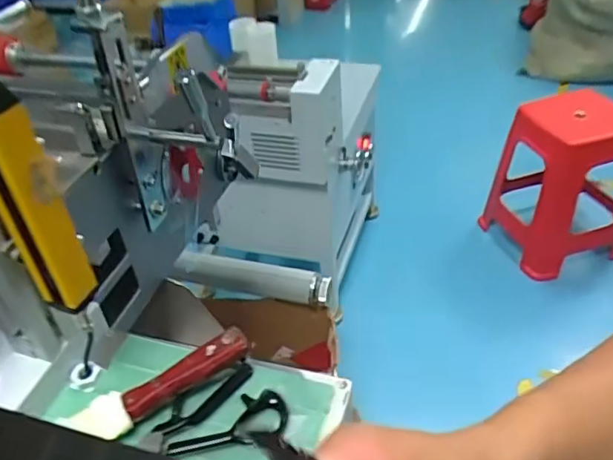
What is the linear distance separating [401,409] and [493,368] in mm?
366

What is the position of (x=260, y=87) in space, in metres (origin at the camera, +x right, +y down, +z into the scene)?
(-0.112, -0.342, 1.393)

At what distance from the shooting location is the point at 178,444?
1.502 feet

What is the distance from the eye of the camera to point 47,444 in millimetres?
338

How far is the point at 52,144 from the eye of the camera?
58.9 cm

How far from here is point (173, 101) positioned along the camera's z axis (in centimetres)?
71.7

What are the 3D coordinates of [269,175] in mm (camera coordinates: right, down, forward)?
(-95, -140, 1482)

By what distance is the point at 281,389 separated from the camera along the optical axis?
0.501m

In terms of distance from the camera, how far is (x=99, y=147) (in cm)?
59.7

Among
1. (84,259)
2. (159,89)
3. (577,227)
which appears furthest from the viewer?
(577,227)

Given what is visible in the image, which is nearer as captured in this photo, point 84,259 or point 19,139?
point 19,139

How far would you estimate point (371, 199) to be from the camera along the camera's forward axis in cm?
216.0

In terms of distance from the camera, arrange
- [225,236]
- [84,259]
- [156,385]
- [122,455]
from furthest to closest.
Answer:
[225,236], [156,385], [84,259], [122,455]

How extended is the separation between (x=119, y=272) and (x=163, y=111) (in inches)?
8.46

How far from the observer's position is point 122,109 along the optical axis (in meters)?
0.576

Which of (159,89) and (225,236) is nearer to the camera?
(159,89)

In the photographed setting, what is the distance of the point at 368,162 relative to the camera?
194.2 cm

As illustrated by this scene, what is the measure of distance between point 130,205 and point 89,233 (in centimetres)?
5.9

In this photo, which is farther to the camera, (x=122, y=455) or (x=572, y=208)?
(x=572, y=208)

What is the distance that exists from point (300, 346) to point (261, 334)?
0.100m

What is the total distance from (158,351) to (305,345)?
2.900ft

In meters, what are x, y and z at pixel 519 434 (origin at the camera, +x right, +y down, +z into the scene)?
(0.110, 0.106, 0.300)

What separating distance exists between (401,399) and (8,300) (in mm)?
1742
